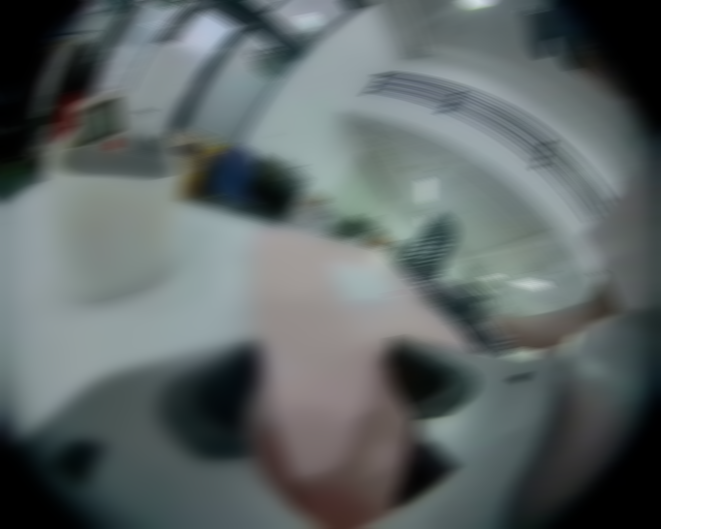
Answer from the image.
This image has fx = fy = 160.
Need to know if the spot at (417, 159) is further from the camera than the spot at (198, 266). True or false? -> True.
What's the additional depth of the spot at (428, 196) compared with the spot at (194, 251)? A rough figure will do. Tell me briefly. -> Around 303 cm, I think.
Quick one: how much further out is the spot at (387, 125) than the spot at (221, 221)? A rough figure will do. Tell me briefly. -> About 170 cm.
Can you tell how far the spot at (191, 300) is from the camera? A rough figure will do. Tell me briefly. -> That's 10 cm.
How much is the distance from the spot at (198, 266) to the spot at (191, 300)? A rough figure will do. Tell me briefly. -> Just about 4 cm.
